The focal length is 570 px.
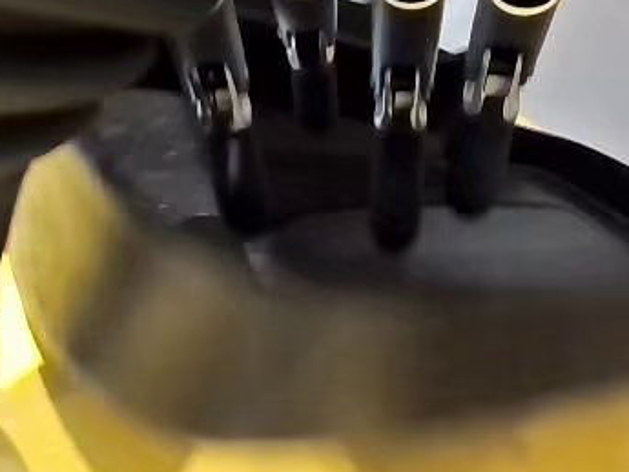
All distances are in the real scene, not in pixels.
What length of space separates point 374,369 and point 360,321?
12mm

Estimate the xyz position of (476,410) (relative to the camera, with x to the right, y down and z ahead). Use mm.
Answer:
(36, 38, 124)

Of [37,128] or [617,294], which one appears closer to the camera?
[37,128]

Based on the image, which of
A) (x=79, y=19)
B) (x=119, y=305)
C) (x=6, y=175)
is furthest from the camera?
(x=119, y=305)

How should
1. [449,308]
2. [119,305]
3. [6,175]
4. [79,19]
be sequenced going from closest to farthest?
[79,19], [6,175], [449,308], [119,305]

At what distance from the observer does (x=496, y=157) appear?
14.1cm

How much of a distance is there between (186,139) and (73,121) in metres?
0.084

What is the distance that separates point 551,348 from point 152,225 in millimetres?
92

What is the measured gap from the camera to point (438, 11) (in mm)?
116

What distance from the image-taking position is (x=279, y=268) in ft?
0.360

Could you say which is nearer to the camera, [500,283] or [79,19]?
[79,19]

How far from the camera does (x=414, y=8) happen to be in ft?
0.370

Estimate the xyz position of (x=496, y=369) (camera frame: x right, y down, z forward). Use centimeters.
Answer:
(4.0, 2.9, 12.2)

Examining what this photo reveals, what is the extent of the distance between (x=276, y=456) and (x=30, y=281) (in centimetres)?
9.7

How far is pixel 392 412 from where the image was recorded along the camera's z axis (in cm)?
12.1

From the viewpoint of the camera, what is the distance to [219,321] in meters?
0.117

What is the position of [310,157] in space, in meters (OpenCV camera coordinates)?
(-0.001, -0.025, 0.181)

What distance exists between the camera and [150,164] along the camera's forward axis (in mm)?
146

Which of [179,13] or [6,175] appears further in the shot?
[6,175]

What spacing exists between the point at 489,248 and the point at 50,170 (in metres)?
0.115

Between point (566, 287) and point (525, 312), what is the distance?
0.011 metres

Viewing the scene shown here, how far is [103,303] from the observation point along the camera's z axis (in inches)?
5.72

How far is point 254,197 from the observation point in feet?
0.416
